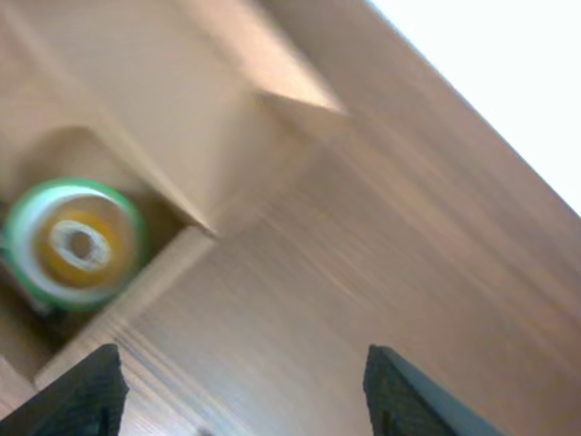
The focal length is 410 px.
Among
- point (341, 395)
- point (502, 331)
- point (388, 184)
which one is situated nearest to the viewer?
point (341, 395)

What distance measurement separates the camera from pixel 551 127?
1.410 feet

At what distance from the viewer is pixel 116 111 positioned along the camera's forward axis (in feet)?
1.131

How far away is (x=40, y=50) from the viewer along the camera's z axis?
0.319 metres

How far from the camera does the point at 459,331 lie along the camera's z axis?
0.447 metres

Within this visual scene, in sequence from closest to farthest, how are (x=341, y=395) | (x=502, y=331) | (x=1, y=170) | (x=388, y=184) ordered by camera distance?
1. (x=1, y=170)
2. (x=341, y=395)
3. (x=388, y=184)
4. (x=502, y=331)

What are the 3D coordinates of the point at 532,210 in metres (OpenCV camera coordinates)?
(0.268, -0.009, 0.490)

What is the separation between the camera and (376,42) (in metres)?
0.439

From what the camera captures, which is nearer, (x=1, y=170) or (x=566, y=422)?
(x=1, y=170)

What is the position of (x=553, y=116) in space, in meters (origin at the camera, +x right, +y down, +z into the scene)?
(0.248, -0.097, 0.417)

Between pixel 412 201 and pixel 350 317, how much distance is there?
13.5 cm

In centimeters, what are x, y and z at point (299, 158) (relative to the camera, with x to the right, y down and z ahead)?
(0.7, -5.8, 40.1)

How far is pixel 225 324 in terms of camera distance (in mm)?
365

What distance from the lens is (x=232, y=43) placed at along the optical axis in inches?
14.98

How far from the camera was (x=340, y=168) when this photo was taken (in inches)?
16.32

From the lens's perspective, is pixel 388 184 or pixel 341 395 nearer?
pixel 341 395

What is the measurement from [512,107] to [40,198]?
1.455ft

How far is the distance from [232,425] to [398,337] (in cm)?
18.1

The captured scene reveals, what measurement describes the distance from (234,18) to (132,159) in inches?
6.18

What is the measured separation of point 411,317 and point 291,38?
302mm

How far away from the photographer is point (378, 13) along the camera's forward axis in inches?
17.22

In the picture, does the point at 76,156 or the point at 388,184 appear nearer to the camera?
the point at 76,156

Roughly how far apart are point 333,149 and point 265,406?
249 mm
